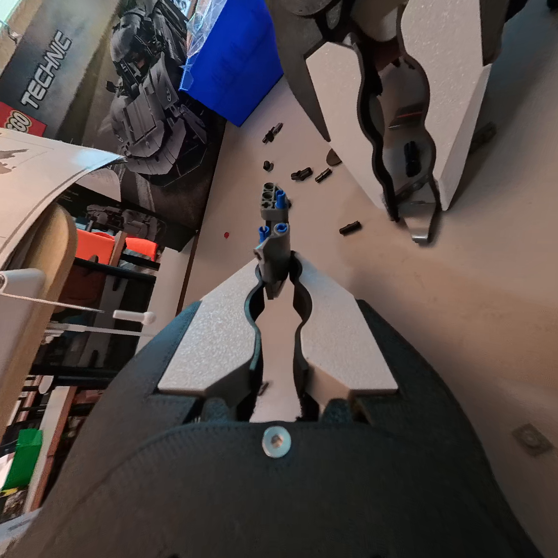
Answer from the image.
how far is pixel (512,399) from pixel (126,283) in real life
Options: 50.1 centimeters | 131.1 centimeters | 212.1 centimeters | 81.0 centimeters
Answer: 131.1 centimeters
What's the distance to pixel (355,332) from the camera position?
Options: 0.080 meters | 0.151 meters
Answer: 0.080 meters
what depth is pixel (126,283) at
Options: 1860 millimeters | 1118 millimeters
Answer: 1118 millimeters
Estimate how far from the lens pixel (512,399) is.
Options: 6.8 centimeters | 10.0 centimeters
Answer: 10.0 centimeters
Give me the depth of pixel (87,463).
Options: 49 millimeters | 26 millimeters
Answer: 49 millimeters
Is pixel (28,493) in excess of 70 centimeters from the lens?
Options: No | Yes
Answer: Yes
